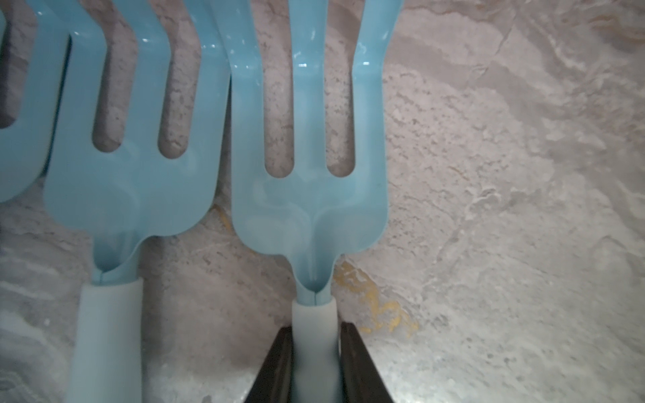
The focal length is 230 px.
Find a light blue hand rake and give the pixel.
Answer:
(308, 202)

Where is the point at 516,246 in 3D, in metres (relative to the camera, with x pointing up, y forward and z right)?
(-0.018, 0.105, 0.093)

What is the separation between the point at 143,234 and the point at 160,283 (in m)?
0.023

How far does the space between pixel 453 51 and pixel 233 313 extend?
0.148 metres

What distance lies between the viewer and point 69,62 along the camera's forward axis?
0.092m

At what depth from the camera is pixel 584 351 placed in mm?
106

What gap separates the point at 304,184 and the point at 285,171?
11mm

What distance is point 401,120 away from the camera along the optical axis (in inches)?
4.02

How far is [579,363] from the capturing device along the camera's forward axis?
106 mm

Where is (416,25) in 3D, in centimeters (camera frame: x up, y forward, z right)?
(7.7, 10.3, 4.5)

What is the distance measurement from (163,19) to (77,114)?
0.051 metres

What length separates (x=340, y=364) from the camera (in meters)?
0.081

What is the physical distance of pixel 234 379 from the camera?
0.318 ft

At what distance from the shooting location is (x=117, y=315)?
80 mm

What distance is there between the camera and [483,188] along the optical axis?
0.340ft
